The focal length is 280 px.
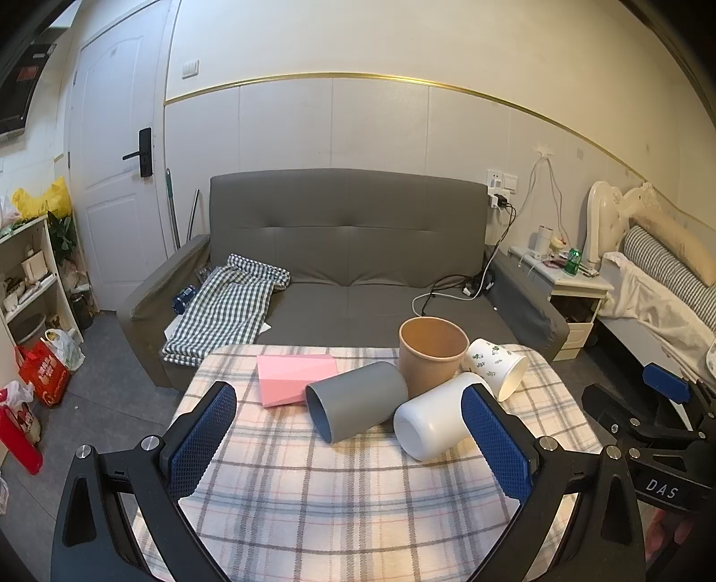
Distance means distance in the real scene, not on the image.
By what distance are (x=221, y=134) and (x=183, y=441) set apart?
50.24 inches

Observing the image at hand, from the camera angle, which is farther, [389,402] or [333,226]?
[333,226]

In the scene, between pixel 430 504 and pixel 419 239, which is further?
pixel 419 239

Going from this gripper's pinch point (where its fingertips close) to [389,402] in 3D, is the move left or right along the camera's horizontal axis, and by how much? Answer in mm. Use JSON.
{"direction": "right", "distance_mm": 46}

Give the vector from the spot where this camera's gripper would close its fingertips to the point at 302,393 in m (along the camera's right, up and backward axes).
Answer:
(-0.054, -0.069, -0.182)

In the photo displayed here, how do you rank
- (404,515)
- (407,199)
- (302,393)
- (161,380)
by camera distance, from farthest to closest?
(407,199), (161,380), (302,393), (404,515)

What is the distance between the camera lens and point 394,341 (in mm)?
801

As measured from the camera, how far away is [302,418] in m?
0.32

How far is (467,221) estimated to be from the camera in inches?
40.28

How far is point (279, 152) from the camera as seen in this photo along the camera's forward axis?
1.00m

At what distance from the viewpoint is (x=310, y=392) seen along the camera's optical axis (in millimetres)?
302

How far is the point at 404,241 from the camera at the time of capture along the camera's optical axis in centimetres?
105.1

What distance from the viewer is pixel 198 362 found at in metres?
0.69

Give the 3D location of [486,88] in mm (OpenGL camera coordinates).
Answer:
(617, 968, -819)

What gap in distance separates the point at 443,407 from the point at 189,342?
2.346 feet

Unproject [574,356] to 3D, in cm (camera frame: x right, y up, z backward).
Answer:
(124.8, -27.6, -111.2)

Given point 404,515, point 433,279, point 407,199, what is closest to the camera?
point 404,515

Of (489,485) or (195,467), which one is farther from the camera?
(489,485)

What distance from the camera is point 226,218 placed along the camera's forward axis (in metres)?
1.02

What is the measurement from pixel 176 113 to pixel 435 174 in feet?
4.05

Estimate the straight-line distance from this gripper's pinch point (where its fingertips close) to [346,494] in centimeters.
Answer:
18.4

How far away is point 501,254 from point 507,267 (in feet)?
0.47

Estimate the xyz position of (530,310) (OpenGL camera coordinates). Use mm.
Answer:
(606, -15, -768)

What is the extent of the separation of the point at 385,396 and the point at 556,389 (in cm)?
31.4

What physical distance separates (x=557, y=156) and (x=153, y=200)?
2.07 meters

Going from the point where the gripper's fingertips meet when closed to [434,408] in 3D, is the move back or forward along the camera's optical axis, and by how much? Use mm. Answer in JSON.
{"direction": "forward", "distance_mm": 125}

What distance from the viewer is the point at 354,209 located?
101.5 cm
